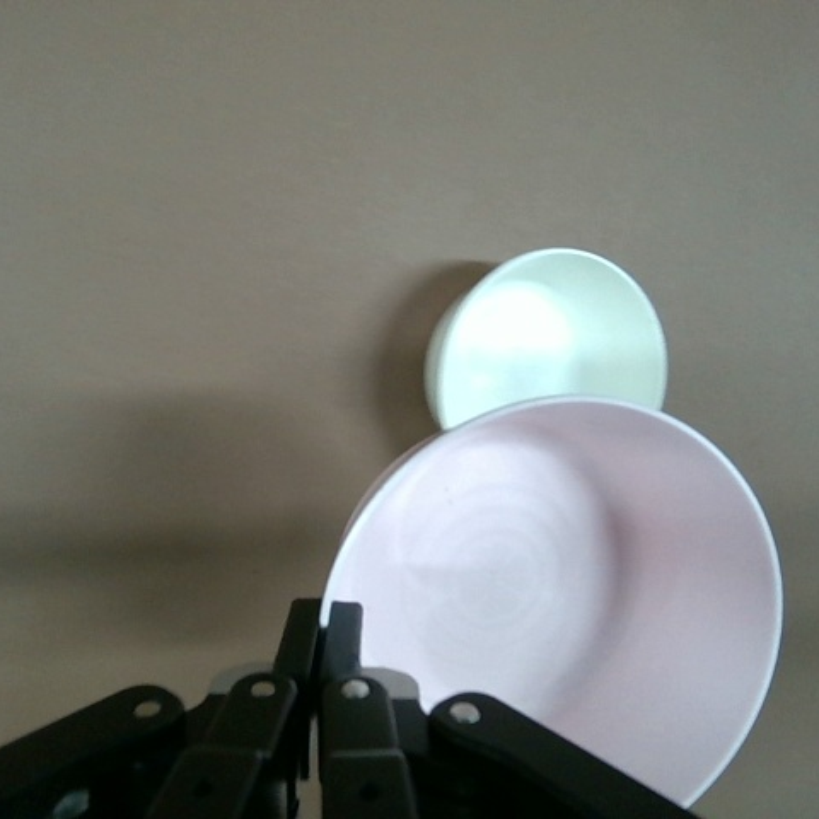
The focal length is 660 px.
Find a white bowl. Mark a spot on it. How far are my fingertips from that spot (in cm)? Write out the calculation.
Where the fingertips would meet: pixel (325, 666), depth: about 16.4 cm
White bowl: pixel (557, 323), depth: about 33.0 cm
Forward = object depth - fingertip depth = 33.0 - 16.4 = 16.6 cm
Right of the fingertips: about 10.5 cm
Down from the fingertips: about -10.9 cm
Total distance = sqrt(forward^2 + right^2 + down^2) = sqrt(16.6^2 + 10.5^2 + (-10.9)^2) = 22.5 cm
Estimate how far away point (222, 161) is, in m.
0.291
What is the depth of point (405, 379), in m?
0.329
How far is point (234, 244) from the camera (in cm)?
29.8
